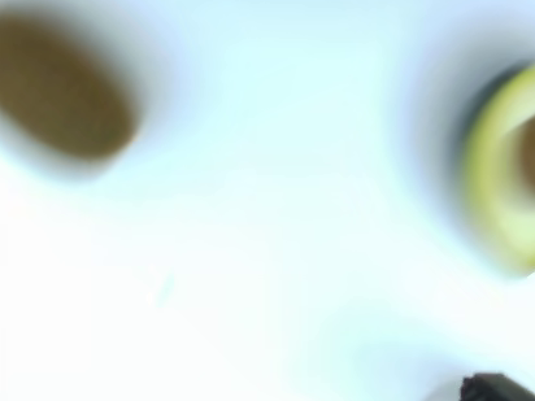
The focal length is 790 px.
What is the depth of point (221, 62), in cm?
33.4
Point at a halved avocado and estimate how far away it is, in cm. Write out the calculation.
Position in the image: (527, 142)
Edge pixels: (525, 68), (525, 271)
Apparent size = 271 - 68 = 203 px
True size ≈ 8.8 cm
Distance from the camera = focal length * true size / apparent size = 790 * 8.8 / 203 = 34.2 cm
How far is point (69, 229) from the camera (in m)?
0.346
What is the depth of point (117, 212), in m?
0.345
